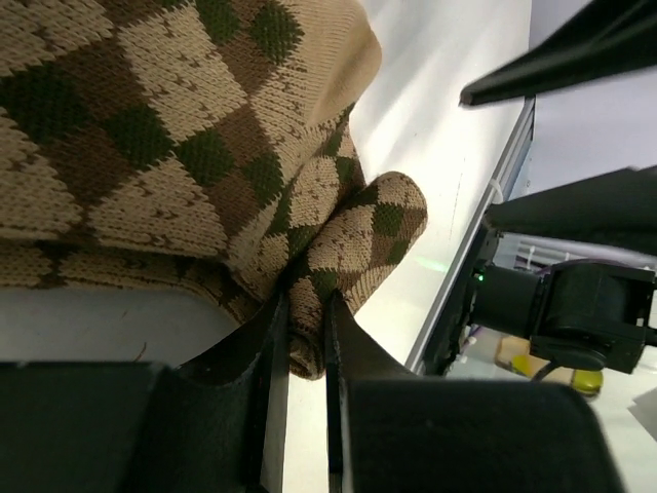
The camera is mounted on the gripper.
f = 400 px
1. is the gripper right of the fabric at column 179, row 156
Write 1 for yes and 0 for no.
1
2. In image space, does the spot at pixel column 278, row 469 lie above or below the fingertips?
below
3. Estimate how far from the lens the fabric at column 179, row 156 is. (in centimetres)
8.8cm
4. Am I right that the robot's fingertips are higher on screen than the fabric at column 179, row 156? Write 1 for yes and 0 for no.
0
